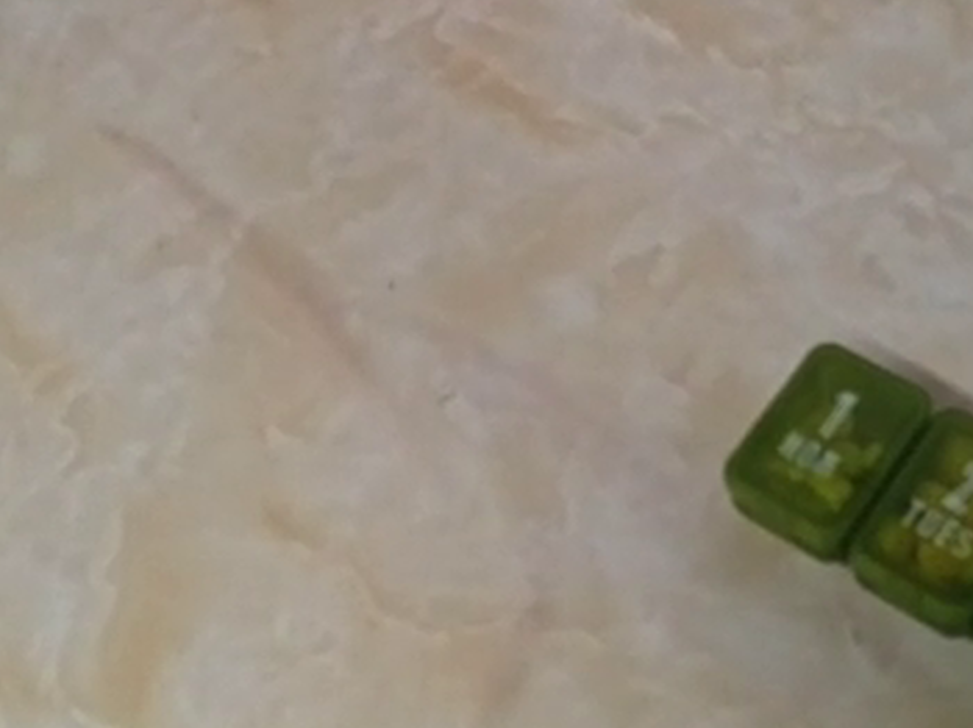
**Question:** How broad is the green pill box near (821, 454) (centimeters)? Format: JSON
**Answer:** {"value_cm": 2.8}

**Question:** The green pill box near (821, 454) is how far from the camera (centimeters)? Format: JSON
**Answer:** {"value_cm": 27.5}

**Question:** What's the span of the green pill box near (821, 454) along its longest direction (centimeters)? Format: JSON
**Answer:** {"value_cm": 4.1}

